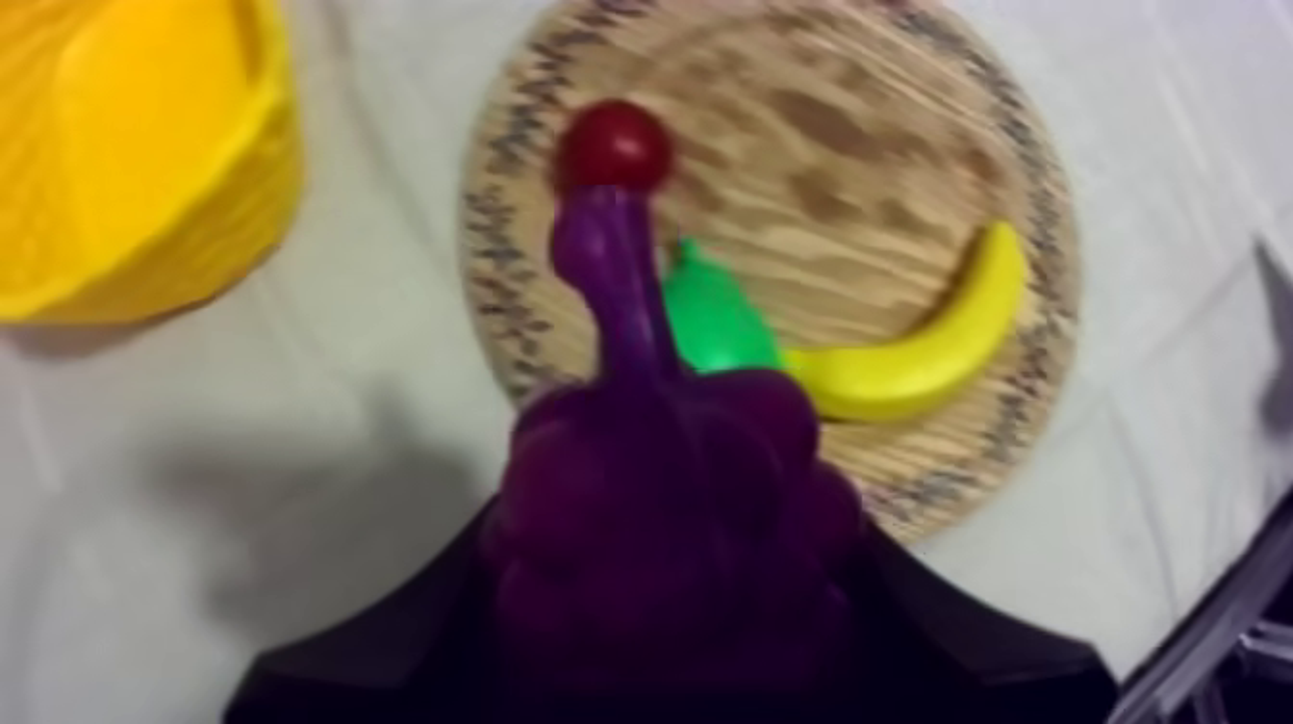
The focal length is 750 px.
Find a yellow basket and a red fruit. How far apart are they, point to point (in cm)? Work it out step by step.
Yellow basket: pixel (151, 137), depth ≈ 31.7 cm
Red fruit: pixel (616, 147), depth ≈ 30.4 cm
Offset in the image plane ≈ 25.2 cm
Depth offset = 31.7 - 30.4 = 1.3 cm
Total distance = √(offset in the image plane² + depth offset²) = √(25.2² + 1.3²) = 25.2 cm
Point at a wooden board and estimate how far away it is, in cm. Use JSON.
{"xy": [855, 122], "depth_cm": 36.6}
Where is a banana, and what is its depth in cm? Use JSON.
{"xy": [882, 384], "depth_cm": 31.9}
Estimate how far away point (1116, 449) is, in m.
0.37
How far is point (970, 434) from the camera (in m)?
0.35
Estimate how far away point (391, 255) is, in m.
0.33
